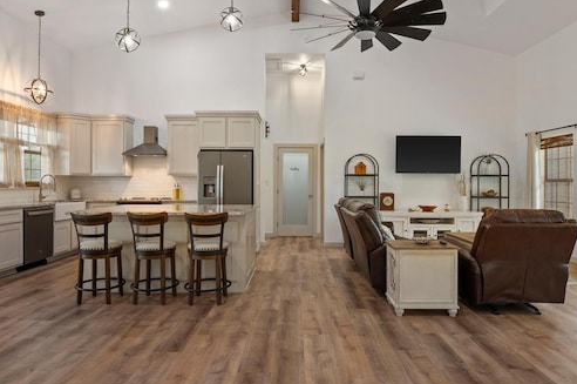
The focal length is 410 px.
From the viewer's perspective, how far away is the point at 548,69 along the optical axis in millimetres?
6806

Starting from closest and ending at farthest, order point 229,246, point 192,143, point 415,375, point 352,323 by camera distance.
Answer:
point 415,375
point 352,323
point 229,246
point 192,143

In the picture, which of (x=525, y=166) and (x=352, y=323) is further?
(x=525, y=166)

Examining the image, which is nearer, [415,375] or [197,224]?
[415,375]

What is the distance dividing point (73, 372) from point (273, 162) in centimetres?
701

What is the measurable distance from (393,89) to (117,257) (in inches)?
234

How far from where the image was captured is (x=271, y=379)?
257 cm

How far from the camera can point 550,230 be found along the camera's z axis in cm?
354

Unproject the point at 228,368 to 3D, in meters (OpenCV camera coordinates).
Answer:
(-0.40, 1.17, 2.74)

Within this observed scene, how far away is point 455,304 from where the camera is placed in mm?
3764

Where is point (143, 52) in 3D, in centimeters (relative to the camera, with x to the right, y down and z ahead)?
(-281, -271, 799)

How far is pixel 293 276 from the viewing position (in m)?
5.44

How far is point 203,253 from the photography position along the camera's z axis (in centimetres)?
411

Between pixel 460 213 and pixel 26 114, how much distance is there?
24.7ft

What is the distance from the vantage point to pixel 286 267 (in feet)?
19.9

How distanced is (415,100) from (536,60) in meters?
2.15

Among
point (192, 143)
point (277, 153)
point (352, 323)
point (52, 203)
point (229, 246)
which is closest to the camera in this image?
point (352, 323)

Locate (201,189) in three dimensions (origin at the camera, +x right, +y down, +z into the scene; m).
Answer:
(-1.55, -0.04, 7.29)

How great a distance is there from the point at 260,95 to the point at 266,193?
2.25 m

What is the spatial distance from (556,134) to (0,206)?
27.6ft

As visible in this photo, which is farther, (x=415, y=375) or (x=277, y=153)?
(x=277, y=153)

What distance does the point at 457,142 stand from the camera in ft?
25.5

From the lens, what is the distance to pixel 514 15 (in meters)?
6.32
